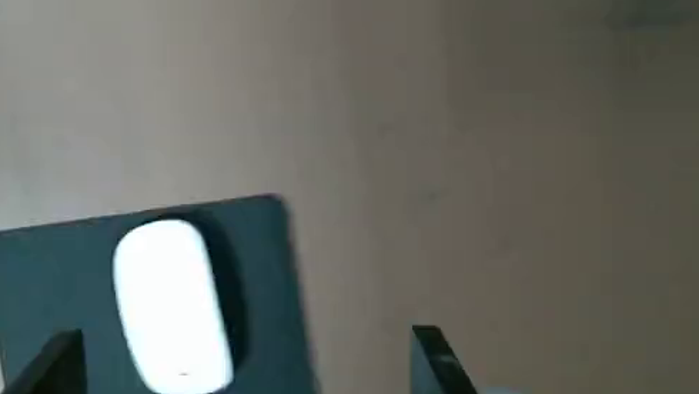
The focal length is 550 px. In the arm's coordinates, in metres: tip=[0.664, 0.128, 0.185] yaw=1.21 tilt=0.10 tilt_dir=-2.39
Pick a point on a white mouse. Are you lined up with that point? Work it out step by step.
White mouse: at (169, 306)
Where the gripper would land: (295, 205)
Error right in the picture ≈ -0.077 m
Error up in the picture ≈ -0.060 m
Picture right, in the arm's axes = (cos(yaw), sin(yaw)) = (cos(1.21), sin(1.21)) = (0.353, 0.936)
Picture up, in the arm's axes = (-sin(yaw), cos(yaw)) = (-0.936, 0.353)
Move = error right · picture right + error up · picture up = -0.077 · (0.353, 0.936) + (-0.060) · (-0.936, 0.353) = (0.029, -0.093) m
Target = tip + move = (0.664, 0.128) + (0.029, -0.093) = (0.693, 0.035) m
Length of the move = √(0.029² + (-0.093)²) = 0.097 m
Lined up (within 0.02 m)? 0.097 ≥ 0.02, so no
